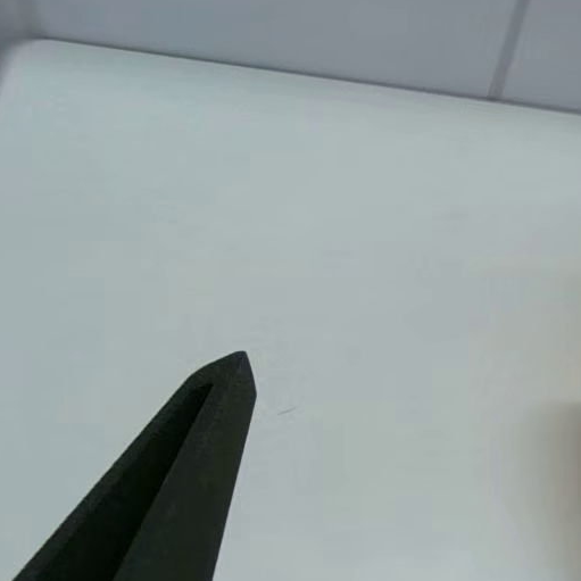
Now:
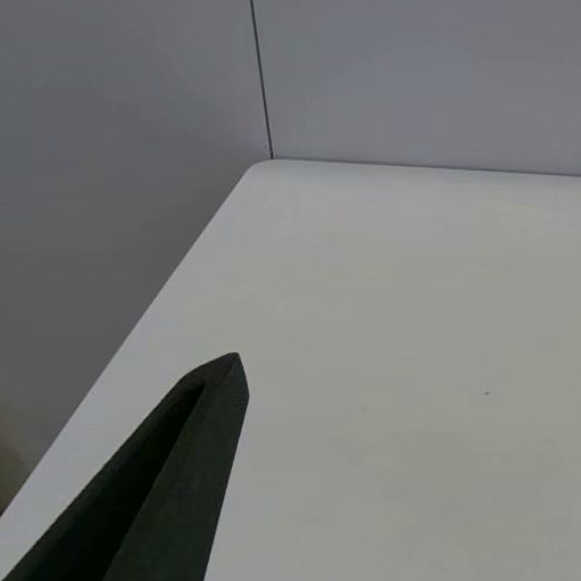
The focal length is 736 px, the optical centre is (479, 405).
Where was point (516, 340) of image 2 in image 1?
[316, 335]
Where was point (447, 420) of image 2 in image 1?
[244, 441]
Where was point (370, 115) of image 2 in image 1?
[155, 3]
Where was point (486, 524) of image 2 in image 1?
[277, 559]
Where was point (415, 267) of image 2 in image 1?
[214, 231]
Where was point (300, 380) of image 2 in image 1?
[95, 397]
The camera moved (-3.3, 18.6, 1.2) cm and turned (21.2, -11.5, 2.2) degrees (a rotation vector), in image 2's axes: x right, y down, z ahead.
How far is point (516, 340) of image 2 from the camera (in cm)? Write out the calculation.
In image 1: (316, 335)
Lens distortion: small
Without the rotation = (316, 335) rotated by (-21.2, 11.5, -2.2) degrees = (468, 616)
Parallax in y = 616 - 340 = 276 px
Pixels from centre = 616 - 405 = 211 px
Depth = (focal length × move down - pixels from centre × move ahead) / parallax = (736 × 18.6 - 211 × 1.2) / 276 = (13689.6 - 253.2) / 276 = 13436.4 / 276 = 48.7 cm
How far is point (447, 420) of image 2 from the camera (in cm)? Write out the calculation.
In image 1: (244, 441)
Lens distortion: small
Without the rotation = (244, 441) rotated by (-21.2, 11.5, -2.2) degrees = (394, 732)
Parallax in y = 732 - 420 = 312 px
Pixels from centre = 732 - 405 = 327 px
Depth = (focal length × move down - pixels from centre × move ahead) / parallax = (736 × 18.6 - 327 × 1.2) / 312 = (13689.6 - 392.4) / 312 = 13297.2 / 312 = 42.6 cm
